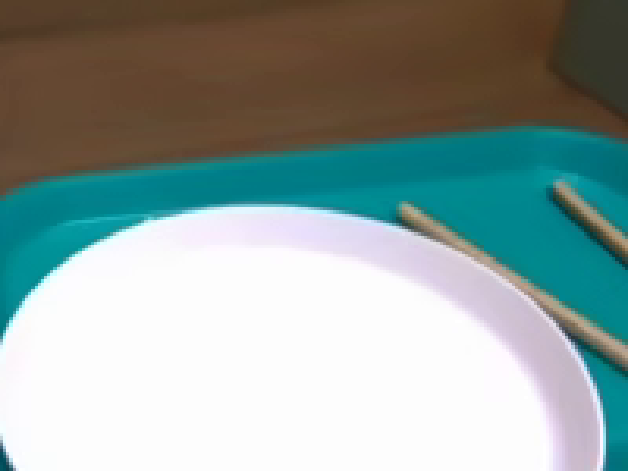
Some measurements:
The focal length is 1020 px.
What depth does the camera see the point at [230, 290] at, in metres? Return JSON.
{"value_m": 0.391}
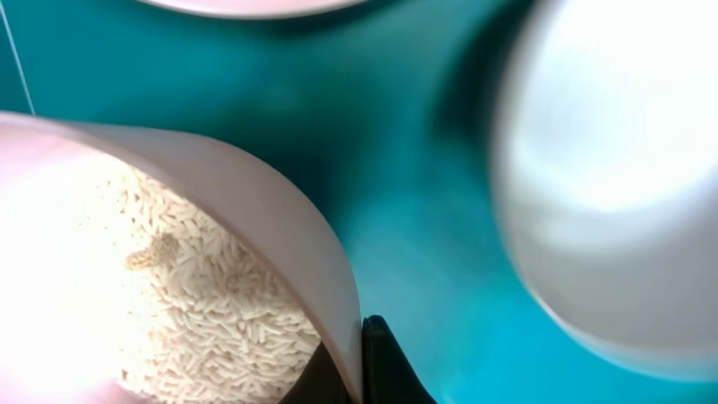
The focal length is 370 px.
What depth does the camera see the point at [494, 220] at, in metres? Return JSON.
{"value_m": 0.138}
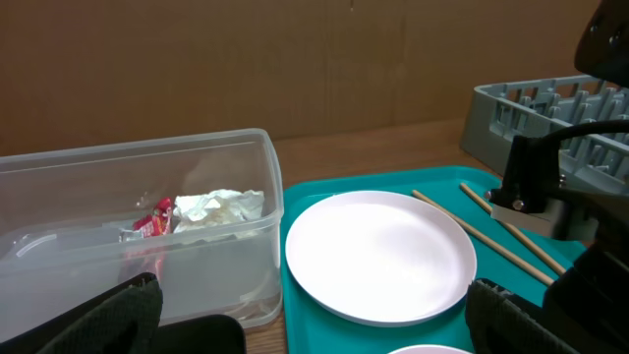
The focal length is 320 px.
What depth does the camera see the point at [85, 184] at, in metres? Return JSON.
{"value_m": 0.369}
